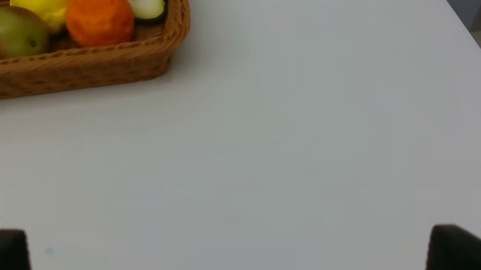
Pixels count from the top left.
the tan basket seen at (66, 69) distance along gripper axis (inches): 15.0
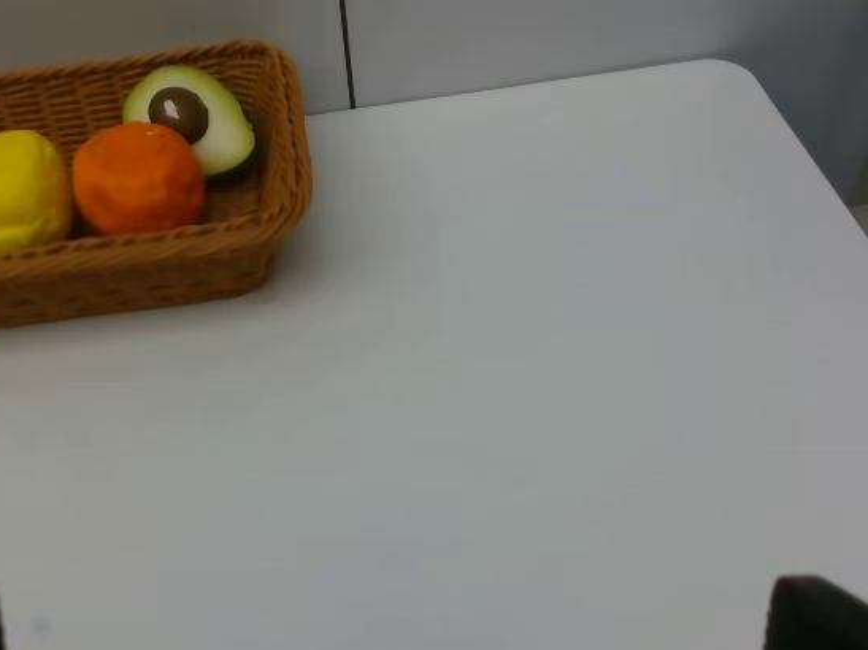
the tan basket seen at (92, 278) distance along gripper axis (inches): 15.5
